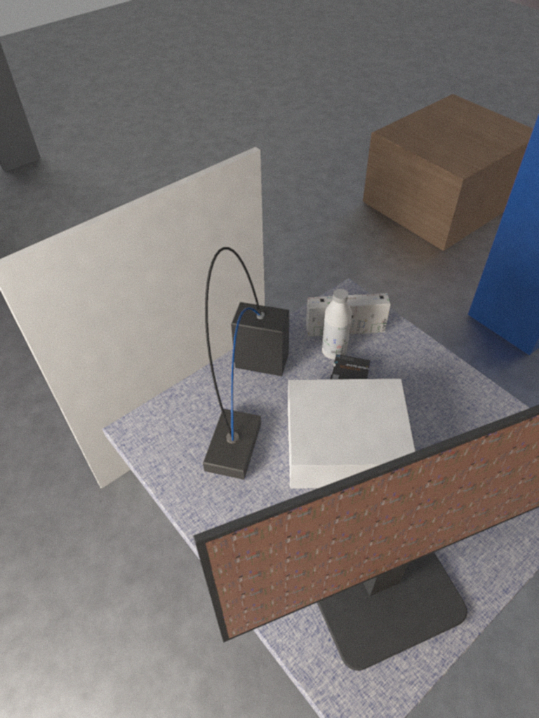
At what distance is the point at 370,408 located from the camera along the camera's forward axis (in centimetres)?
107.8

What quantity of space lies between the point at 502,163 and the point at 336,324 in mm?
1824

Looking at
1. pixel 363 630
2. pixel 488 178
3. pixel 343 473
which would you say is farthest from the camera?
pixel 488 178

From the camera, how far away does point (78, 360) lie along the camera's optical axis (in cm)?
150.5

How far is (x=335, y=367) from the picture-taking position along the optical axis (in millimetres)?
1219

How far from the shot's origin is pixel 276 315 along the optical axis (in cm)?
115.9

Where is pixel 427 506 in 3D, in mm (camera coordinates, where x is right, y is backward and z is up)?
(189, -684, -177)

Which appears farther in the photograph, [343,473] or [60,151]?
[60,151]

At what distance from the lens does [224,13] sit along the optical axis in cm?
471.5

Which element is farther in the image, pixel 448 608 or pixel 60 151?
pixel 60 151

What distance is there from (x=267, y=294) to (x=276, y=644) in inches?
70.61

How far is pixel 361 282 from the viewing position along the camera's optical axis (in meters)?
2.567

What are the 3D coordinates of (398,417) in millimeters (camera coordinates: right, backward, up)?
(240, -1064, -109)

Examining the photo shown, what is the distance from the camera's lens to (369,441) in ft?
3.384

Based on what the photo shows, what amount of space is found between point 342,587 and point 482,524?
0.227m

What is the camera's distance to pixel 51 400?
2.165m

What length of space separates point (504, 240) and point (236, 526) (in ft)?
6.215
